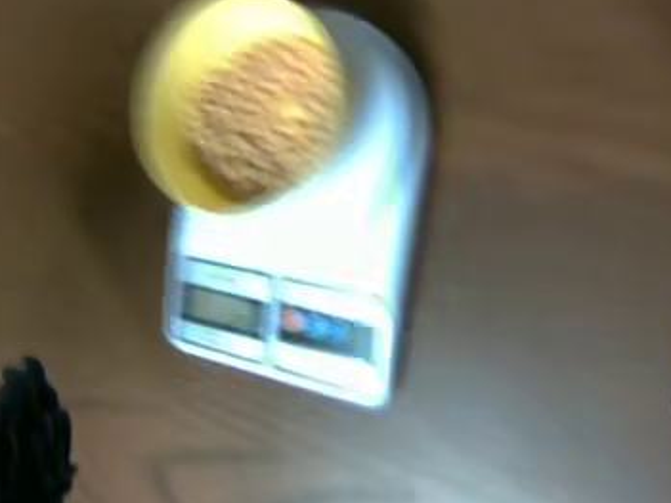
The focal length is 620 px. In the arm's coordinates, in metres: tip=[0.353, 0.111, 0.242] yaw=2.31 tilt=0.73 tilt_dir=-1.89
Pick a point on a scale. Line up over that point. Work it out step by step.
Scale: at (287, 270)
Where the gripper would land: (545, 330)
Gap right in the image: about -0.142 m
Gap up in the image: about 0.032 m
Image right, in the arm's axes = (cos(yaw), sin(yaw)) = (cos(2.31), sin(2.31)) = (-0.674, 0.739)
Image up, in the arm's axes = (-sin(yaw), cos(yaw)) = (-0.739, -0.674)
Move = gap right * image right + gap up * image up = -0.142 * (-0.674, 0.739) + 0.032 * (-0.739, -0.674) = (0.072, -0.127) m
New position = tip + move = (0.353, 0.111) + (0.072, -0.127) = (0.425, -0.016) m
Distance to move = sqrt(0.072^2 + (-0.127)^2) = 0.146 m
Lined up already (within 0.02 m)? 0.146 >= 0.02, so no
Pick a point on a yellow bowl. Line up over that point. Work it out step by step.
Yellow bowl: at (236, 16)
Where the gripper would land: (545, 330)
Gap right in the image: about -0.143 m
Gap up in the image: about 0.165 m
Image right, in the arm's axes = (cos(yaw), sin(yaw)) = (cos(2.31), sin(2.31)) = (-0.674, 0.739)
Image up, in the arm's axes = (-sin(yaw), cos(yaw)) = (-0.739, -0.674)
Move = gap right * image right + gap up * image up = -0.143 * (-0.674, 0.739) + 0.165 * (-0.739, -0.674) = (-0.026, -0.217) m
New position = tip + move = (0.353, 0.111) + (-0.026, -0.217) = (0.327, -0.106) m
Distance to move = sqrt((-0.026)^2 + (-0.217)^2) = 0.219 m
Lined up already (within 0.02 m)? 0.219 >= 0.02, so no
